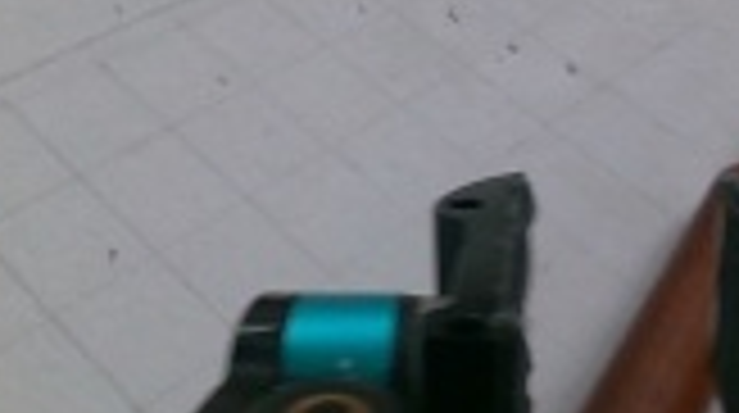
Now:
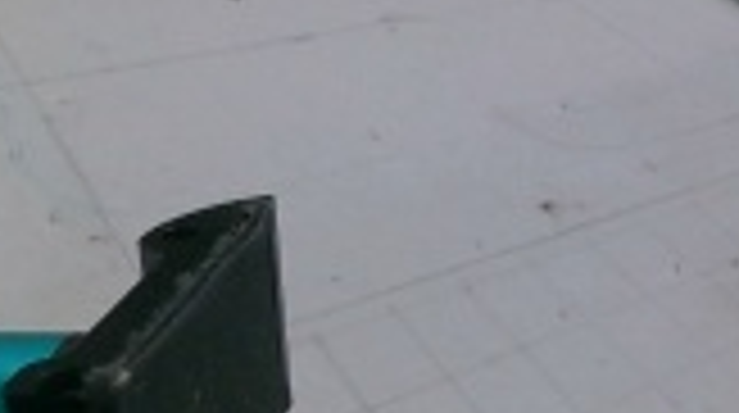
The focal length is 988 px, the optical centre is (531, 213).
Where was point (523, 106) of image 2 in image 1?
out of view
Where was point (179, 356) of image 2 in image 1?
on the gripper
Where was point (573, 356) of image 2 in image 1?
[233, 128]
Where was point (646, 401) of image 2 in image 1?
[320, 169]
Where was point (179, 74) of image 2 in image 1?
out of view
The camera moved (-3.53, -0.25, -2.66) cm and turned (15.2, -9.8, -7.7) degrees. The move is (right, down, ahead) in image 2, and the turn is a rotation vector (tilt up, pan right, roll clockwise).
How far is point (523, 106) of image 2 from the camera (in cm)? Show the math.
In image 1: out of view, so can't triangulate
Depth by eye ≈ 31.6 cm
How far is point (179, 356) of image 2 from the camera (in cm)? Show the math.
In image 1: it moves with the camera, so can't triangulate
Depth by eye ≈ 7.5 cm
